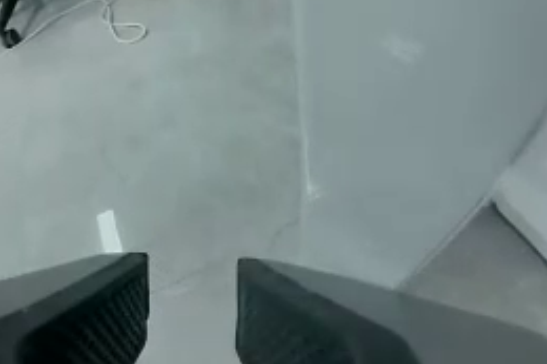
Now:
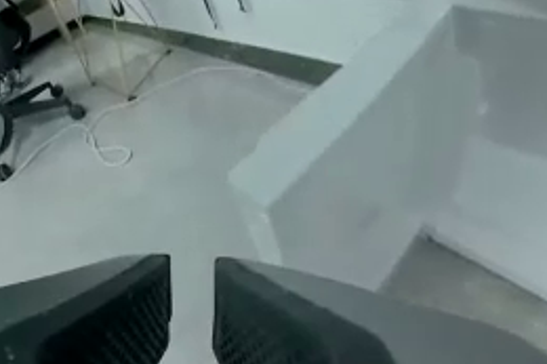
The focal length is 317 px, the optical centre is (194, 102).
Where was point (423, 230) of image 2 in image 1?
[490, 196]
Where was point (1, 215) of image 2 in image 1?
[2, 85]
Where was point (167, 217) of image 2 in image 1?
[169, 105]
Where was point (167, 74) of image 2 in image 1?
out of view
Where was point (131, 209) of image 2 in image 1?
[131, 90]
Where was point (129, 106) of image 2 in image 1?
out of view
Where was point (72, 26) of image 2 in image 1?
out of view
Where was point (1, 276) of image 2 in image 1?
out of view
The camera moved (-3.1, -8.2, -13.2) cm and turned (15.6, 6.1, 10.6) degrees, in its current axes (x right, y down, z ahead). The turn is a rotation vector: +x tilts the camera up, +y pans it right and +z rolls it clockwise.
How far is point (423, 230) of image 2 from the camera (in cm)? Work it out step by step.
Match in image 1: (490, 196)
Lens distortion: too large to triangulate
Depth by eye: about 43.4 cm
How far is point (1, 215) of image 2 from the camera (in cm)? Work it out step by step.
Match in image 1: (2, 85)
Lens distortion: too large to triangulate
Depth by eye: about 89.2 cm
